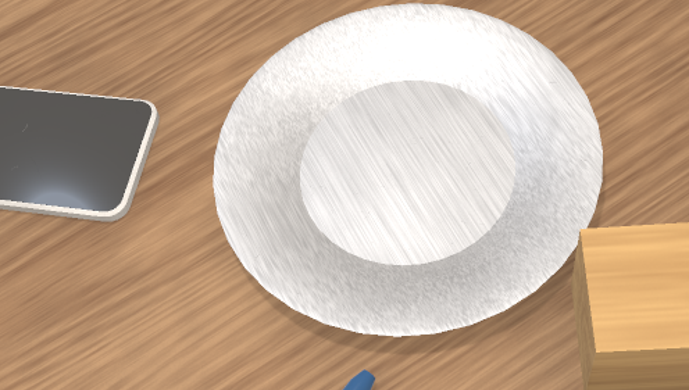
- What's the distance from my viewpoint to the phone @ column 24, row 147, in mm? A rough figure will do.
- 521 millimetres
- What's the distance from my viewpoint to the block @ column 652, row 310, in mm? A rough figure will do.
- 385 millimetres
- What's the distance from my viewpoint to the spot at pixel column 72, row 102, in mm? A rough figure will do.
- 532 millimetres
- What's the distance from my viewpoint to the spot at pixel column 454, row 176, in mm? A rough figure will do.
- 484 millimetres
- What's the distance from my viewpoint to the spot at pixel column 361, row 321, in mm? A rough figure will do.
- 440 millimetres
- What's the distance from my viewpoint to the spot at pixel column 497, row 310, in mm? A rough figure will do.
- 434 millimetres
